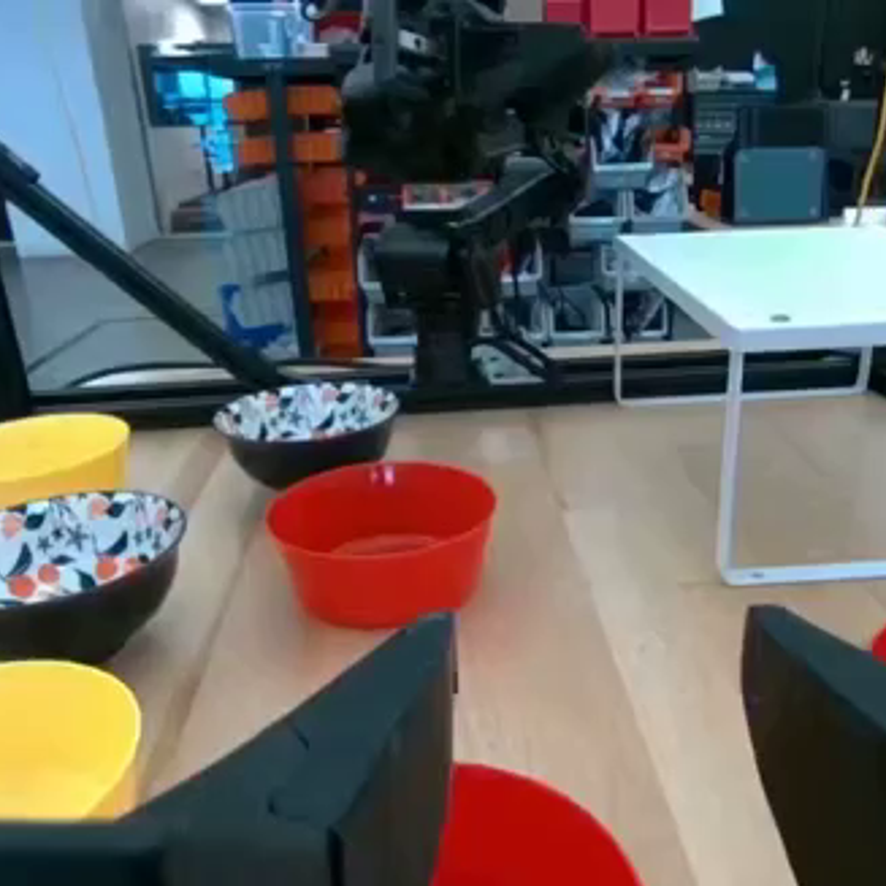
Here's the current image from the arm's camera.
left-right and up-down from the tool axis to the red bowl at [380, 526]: Left by 8.6 cm, down by 14.3 cm
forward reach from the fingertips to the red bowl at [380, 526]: 38.0 cm
